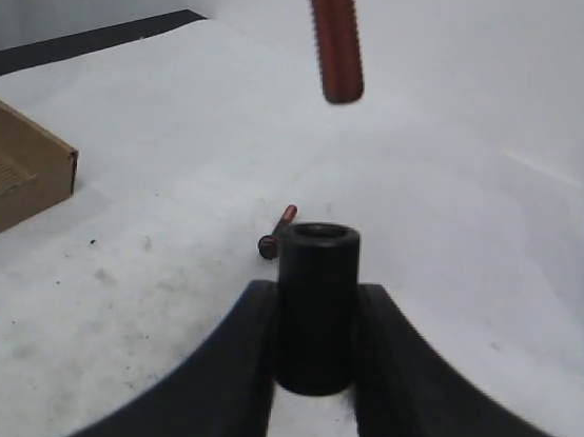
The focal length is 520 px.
Q1. What is the Euclidean distance between the sleeve at (317, 270) and the surface at (86, 322)?
A1. 25.9cm

Q2. Camera-to-sleeve at (317, 270) range?
A2. 10.8cm

Q3. For this image, determine the depth of the surface at (110, 343).
A3. 31.9cm

Q4. Which of these two is further from the camera: the surface at (39, 377), the surface at (280, 20)?
A4. the surface at (280, 20)

Q5. Quick one: how much further out is the surface at (202, 12) than the surface at (86, 322)?
A5. 47.0cm

Q6. Work out how far the surface at (202, 193) is from the camera's viewpoint.
A6. 45.2cm

Q7. Estimate depth: the surface at (296, 297).
A7. 11.0cm

Q8. Estimate, in the real 3D scene, the distance from the surface at (202, 12) to the surface at (202, 193).
A8. 46.0cm

